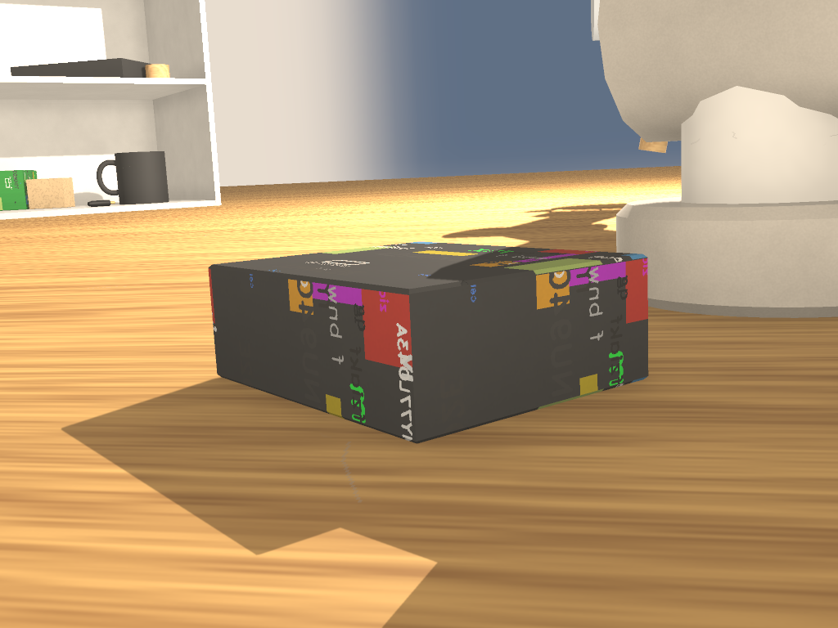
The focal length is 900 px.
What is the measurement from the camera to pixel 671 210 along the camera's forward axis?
0.980 feet

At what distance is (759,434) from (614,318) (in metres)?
0.05

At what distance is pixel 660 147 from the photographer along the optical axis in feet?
3.25

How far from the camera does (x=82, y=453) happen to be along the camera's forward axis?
17.5 centimetres

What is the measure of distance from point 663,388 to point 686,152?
145 mm

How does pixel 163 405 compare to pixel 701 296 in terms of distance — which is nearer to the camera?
pixel 163 405

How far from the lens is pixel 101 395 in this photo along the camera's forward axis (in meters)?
0.22

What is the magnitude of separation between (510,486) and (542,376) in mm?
47

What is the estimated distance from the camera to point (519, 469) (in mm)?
154

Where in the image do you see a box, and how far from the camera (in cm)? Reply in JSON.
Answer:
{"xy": [432, 330], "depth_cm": 17.0}

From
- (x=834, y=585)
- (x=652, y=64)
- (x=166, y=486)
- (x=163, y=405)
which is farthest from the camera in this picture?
(x=652, y=64)

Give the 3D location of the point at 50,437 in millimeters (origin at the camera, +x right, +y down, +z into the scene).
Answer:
(-77, 26, 187)

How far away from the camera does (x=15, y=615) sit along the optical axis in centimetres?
11.0

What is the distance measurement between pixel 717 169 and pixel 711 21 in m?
0.05

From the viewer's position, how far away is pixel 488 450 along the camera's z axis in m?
0.17

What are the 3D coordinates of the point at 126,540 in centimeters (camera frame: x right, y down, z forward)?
(-4.3, 3.3, 13.1)

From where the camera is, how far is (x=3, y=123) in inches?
68.88

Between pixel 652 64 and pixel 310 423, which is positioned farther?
pixel 652 64
